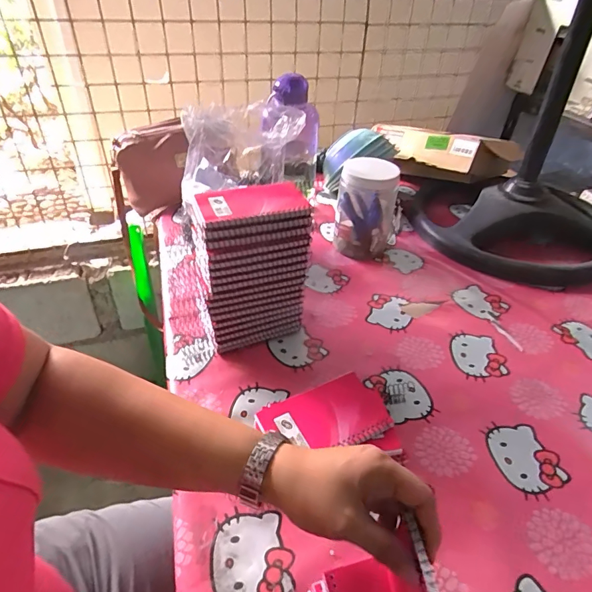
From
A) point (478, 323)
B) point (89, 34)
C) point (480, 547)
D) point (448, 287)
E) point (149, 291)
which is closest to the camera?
point (480, 547)

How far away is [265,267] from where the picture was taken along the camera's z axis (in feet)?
1.713

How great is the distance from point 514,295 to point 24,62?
3.234 feet

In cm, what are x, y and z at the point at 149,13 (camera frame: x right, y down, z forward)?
(-28.1, -54.2, 80.7)

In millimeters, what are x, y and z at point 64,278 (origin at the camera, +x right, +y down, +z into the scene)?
(-567, -43, 1029)

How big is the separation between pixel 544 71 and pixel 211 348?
1.028 metres

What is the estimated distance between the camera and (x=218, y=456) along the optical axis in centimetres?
31.4

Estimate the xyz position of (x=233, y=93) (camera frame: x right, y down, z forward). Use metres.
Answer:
(-0.138, -0.452, 0.939)

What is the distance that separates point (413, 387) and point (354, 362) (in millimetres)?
84

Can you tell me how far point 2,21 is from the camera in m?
0.755

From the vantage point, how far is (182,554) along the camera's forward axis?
0.387 meters

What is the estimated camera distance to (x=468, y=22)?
3.290 ft

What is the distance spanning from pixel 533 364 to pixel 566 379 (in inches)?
1.64

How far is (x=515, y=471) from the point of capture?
461 mm

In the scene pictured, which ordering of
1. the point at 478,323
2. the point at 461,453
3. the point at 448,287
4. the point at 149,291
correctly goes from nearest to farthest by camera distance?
1. the point at 461,453
2. the point at 478,323
3. the point at 448,287
4. the point at 149,291

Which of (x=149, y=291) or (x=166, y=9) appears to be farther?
(x=149, y=291)

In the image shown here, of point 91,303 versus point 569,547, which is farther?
point 91,303

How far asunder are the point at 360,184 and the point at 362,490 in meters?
0.514

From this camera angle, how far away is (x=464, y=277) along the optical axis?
73.5cm

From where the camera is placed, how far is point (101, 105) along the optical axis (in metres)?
0.875

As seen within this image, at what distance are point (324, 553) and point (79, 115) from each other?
924 millimetres

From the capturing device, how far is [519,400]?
529 millimetres

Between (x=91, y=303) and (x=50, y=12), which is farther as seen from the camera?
(x=91, y=303)
